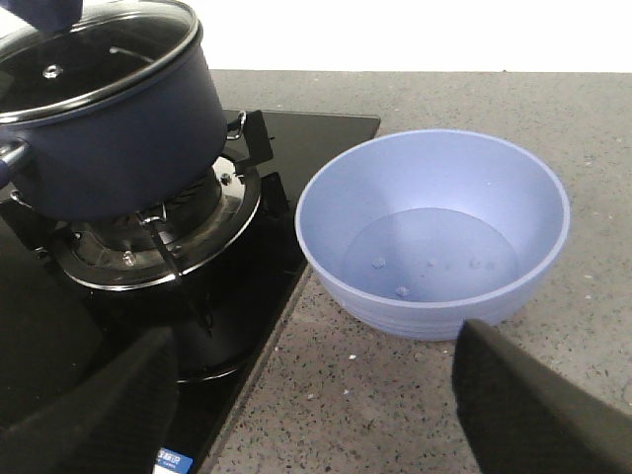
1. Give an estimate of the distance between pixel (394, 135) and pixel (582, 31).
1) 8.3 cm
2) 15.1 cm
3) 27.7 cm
3
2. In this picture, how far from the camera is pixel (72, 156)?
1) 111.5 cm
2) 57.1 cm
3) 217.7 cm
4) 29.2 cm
4
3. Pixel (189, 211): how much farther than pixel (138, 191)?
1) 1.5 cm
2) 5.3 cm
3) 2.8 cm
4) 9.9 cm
2
